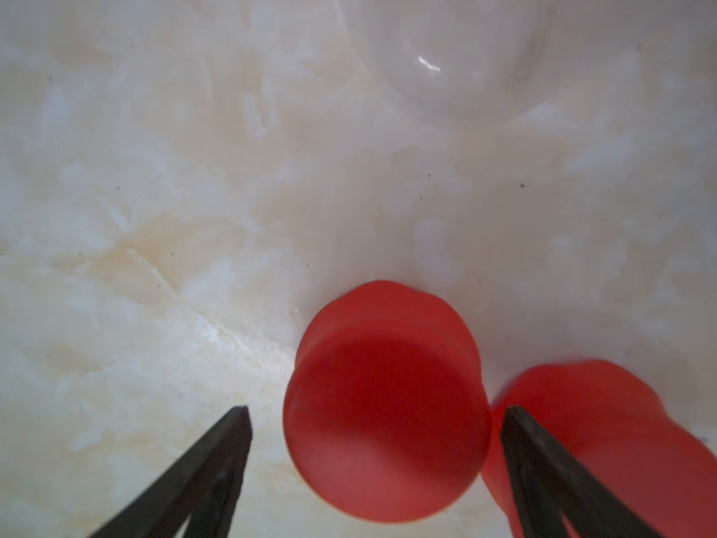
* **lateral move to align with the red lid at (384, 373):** 2 mm right
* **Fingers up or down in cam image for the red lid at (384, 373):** up
